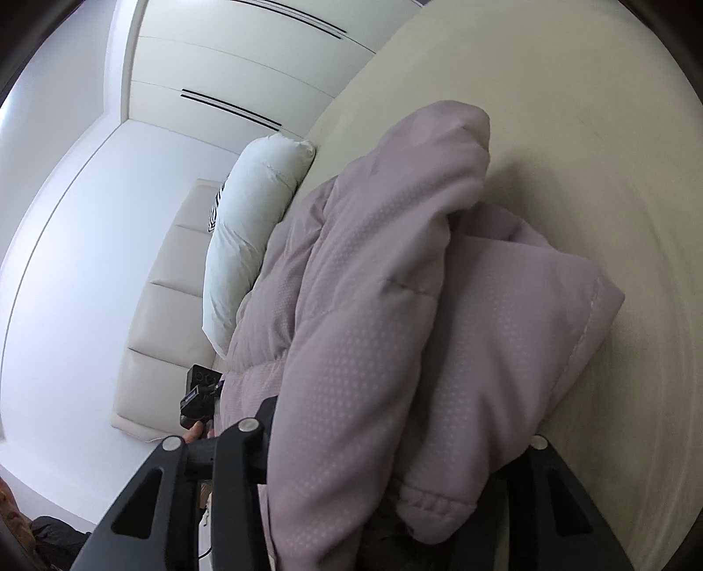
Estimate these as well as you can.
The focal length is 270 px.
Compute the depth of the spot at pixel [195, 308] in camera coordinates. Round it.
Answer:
I'd estimate 146 centimeters.
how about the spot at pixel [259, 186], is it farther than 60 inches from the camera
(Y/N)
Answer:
N
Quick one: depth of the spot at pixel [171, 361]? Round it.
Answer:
Somewhere near 133 centimeters.
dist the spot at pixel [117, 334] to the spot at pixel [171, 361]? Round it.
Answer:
Just about 49 centimeters.
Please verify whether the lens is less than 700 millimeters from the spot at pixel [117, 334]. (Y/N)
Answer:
N
